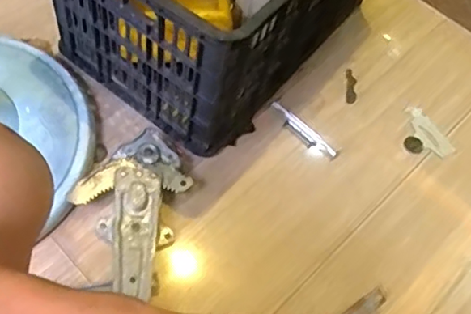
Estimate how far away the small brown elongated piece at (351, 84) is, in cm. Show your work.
Opposite edges: (350, 68), (350, 104)
True span ≈ 6.1 cm
Apparent span = 104 − 68 = 36 px
Focal length ≈ 570 px
Distance = focal length × true span ÷ apparent span = 570 × 6.1 ÷ 36 = 96.6 cm
